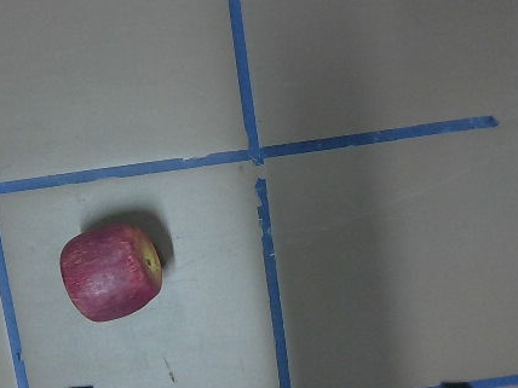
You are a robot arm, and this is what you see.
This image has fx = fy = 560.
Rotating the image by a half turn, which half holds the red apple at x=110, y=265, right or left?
right
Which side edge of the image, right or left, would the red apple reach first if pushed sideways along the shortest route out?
left
